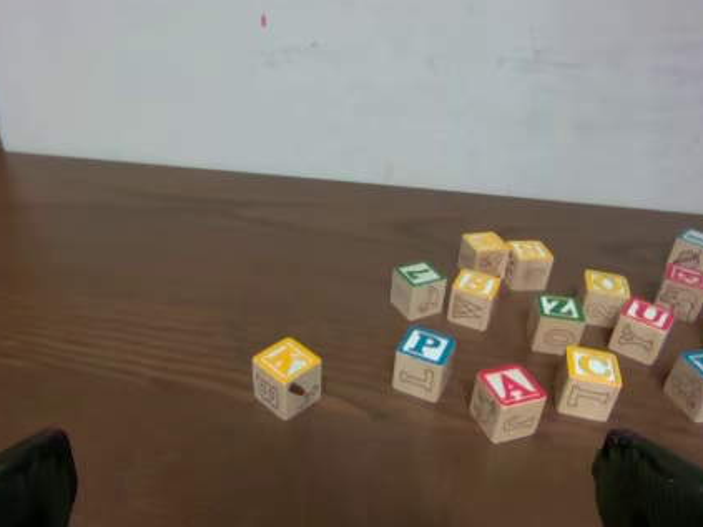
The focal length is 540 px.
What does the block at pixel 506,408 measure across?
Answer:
about 4.2 cm
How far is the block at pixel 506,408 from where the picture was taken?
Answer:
about 28.9 cm
